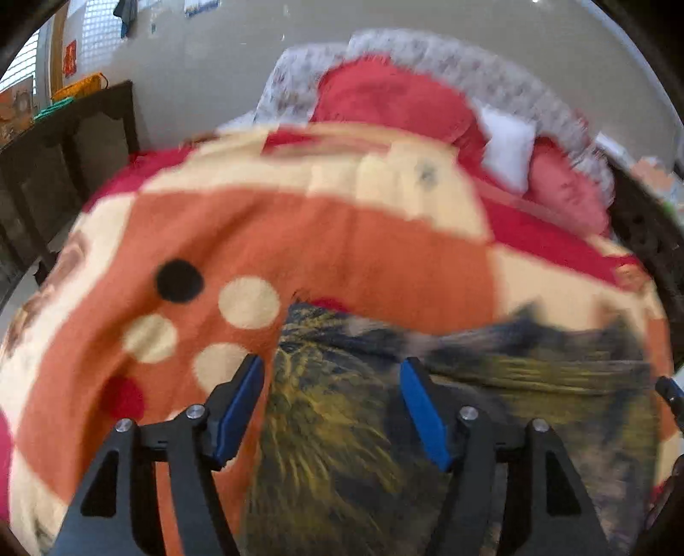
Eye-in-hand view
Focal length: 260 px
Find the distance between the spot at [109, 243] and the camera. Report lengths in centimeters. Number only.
16.3
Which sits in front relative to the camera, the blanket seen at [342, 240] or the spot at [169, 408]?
spot at [169, 408]
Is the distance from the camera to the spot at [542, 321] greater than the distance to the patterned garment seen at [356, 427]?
yes
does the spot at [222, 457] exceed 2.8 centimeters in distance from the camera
yes
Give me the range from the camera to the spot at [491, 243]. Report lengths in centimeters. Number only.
16.4
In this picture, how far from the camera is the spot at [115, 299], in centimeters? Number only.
11.5
